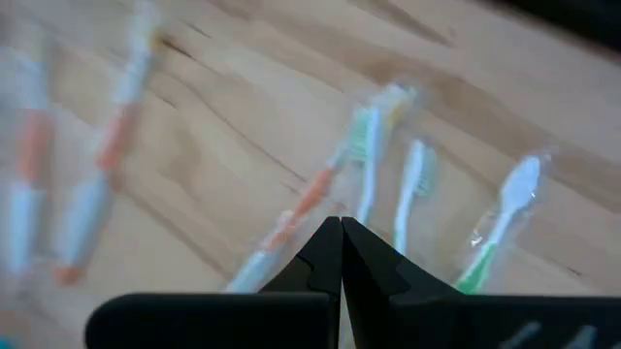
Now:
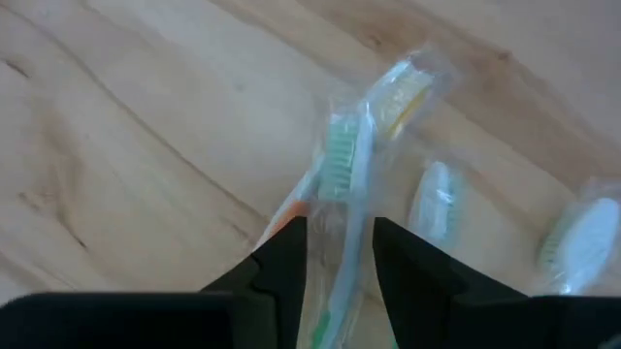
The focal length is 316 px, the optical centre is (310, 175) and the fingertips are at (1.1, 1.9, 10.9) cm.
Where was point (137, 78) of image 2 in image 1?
[232, 103]
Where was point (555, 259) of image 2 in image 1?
[498, 199]
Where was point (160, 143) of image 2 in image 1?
[245, 139]
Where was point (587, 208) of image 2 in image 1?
[520, 165]
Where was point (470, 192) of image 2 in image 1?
[440, 160]
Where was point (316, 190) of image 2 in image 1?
[344, 158]
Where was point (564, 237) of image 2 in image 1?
[504, 185]
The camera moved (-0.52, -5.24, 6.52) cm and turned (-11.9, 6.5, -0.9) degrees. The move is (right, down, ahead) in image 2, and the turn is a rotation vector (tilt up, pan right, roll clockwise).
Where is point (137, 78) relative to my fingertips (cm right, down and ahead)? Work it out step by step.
Match in image 1: (232, 103)
Lens distortion: small
Corrected for the turn = (232, 103) rotated by (11.9, -6.5, 0.9) degrees = (187, 23)
Parallax in y = 23 - 78 = -55 px
Pixels from centre = 23 - 175 = -152 px
Depth = (focal length * move down - pixels from centre * move ahead) / parallax = (316 * (-5.24) - (-152) * 6.52) / (-55) = (-1655.84 - (-991.04)) / (-55) = -664.8 / (-55) = 12.1 cm
Right of the camera = (x - centre x) * depth / focal length = (137 - 310) * 12.1 / 316 = -6.6 cm
Down from the camera = (y - centre y) * depth / focal length = (78 - 175) * 12.1 / 316 = -3.7 cm
From the fingertips = (right, down, depth) - fingertips = (-6.6, -3.7, 12.1) - (1.1, 1.9, 10.9) = (-7.7, -5.6, 1.2) cm
Would the fingertips close on that exact spot? no
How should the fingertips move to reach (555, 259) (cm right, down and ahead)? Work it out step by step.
Match in image 1: (498, 199)
Lens distortion: small
Corrected for the turn = (498, 199) rotated by (11.9, -6.5, 0.9) degrees = (453, 136)
Parallax in y = 136 - 259 = -123 px
Pixels from centre = 136 - 175 = -39 px
Depth = (focal length * move down - pixels from centre * move ahead) / parallax = (316 * (-5.24) - (-39) * 6.52) / (-123) = (-1655.84 - (-254.28)) / (-123) = -1401.56 / (-123) = 11.4 cm
Right of the camera ~ 9.0 cm
Down from the camera ~ 3.1 cm
From the fingertips = (right, down, depth) - fingertips = (9.0, 3.1, 11.4) - (1.1, 1.9, 10.9) = (7.9, 1.2, 0.5) cm
Would the fingertips close on that exact spot? no
